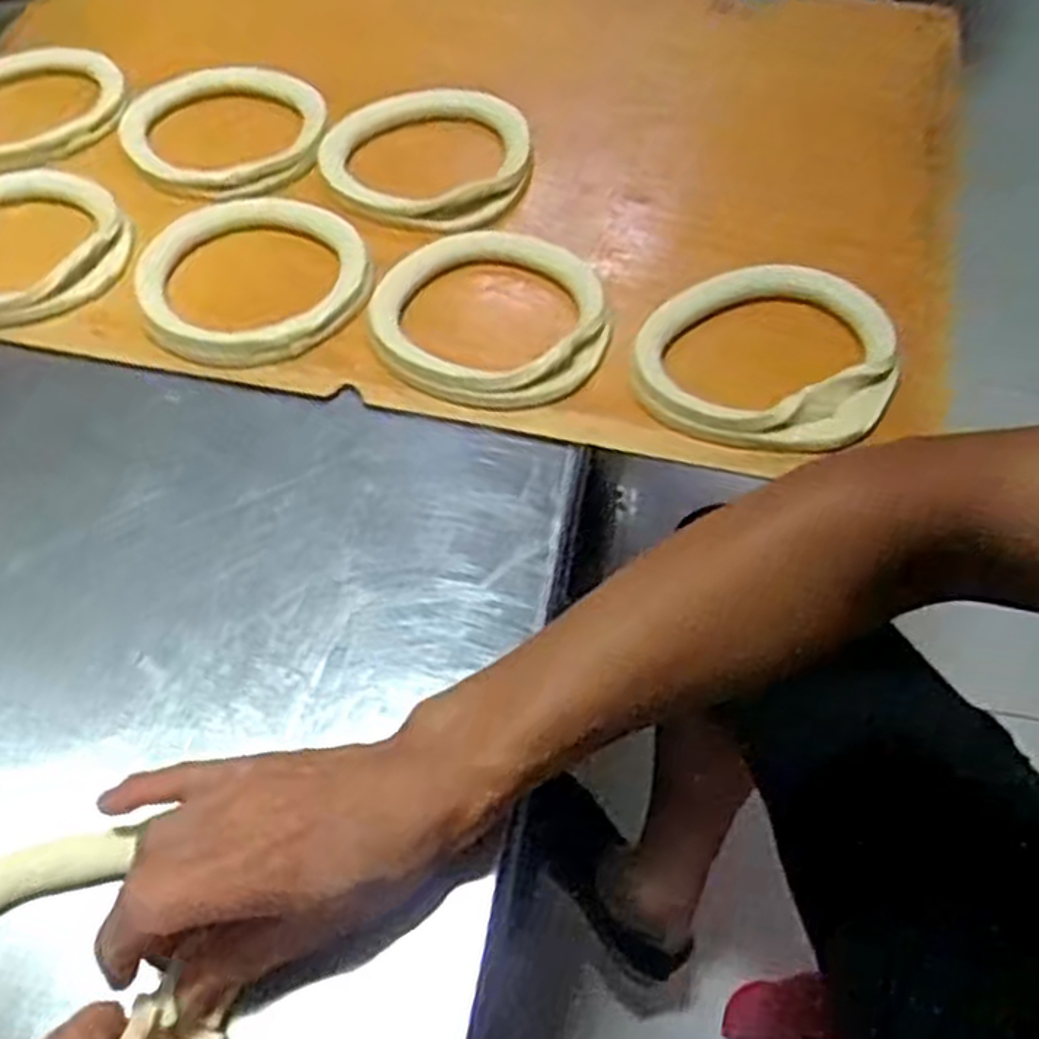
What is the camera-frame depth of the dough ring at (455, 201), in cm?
73.1
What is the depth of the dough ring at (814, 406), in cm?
60.5
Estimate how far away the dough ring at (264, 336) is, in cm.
65.5
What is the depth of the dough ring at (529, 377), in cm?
63.4
